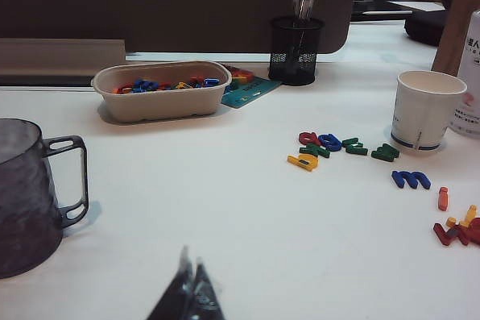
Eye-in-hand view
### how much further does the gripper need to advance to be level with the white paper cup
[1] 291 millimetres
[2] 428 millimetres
[1] 291 millimetres

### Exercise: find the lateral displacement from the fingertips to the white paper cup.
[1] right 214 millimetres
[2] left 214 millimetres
[1] right 214 millimetres

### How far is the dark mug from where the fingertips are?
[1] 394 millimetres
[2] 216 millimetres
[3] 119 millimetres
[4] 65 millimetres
[2] 216 millimetres

